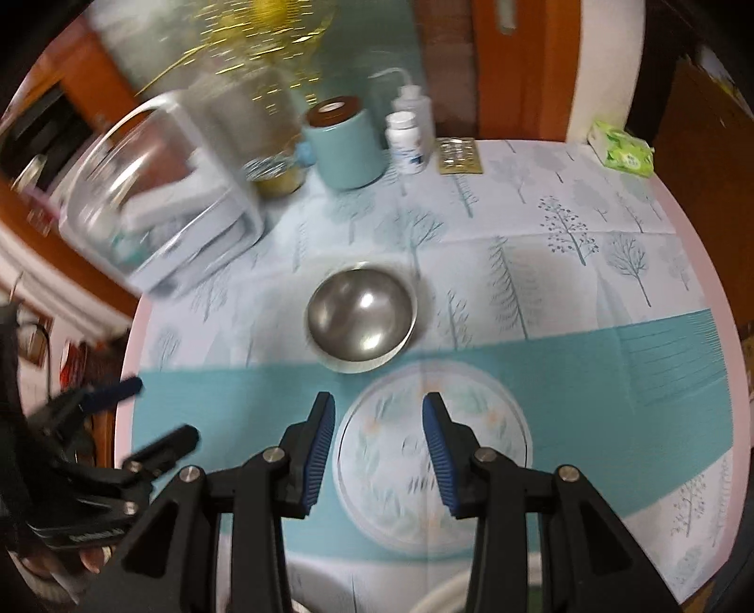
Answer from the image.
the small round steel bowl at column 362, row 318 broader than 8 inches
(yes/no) No
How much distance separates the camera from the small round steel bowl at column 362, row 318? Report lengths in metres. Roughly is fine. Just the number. 0.31
